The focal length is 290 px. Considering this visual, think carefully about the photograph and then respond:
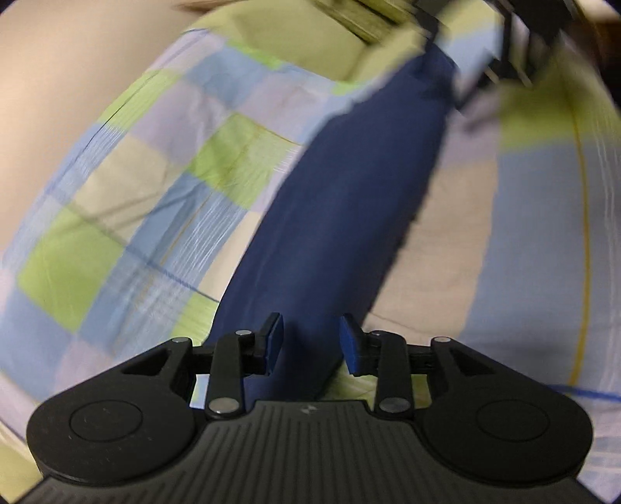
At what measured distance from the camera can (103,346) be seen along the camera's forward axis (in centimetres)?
34.5

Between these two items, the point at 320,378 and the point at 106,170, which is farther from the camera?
the point at 106,170

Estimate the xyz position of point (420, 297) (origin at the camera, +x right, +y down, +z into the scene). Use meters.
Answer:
(0.060, 0.025, 0.152)

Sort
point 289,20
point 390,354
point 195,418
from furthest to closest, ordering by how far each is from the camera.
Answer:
point 289,20 → point 390,354 → point 195,418

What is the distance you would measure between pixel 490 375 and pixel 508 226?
0.313 ft

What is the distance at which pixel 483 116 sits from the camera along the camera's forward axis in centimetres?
18.1

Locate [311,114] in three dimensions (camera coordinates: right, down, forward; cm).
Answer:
(-0.2, -28.8, 56.1)

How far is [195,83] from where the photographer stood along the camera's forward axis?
0.48m

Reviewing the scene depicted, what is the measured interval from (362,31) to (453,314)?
3.198ft

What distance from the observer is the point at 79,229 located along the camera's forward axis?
1.159 ft

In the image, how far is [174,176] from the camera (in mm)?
445

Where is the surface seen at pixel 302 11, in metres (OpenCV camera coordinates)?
(-0.031, -0.739, 0.664)

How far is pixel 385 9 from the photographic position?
672mm

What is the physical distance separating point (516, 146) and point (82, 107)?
40.59 inches

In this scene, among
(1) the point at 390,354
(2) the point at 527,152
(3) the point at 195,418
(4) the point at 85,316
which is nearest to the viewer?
(3) the point at 195,418

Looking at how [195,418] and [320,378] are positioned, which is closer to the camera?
[195,418]

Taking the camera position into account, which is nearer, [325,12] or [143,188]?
[143,188]

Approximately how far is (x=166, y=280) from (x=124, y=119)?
1.027 feet

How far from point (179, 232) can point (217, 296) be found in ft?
0.41

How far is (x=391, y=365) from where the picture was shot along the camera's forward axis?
79mm

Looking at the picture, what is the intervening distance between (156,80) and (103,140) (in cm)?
16.4

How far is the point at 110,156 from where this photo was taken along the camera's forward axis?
0.39 meters

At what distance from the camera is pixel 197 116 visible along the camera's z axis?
1.551 ft
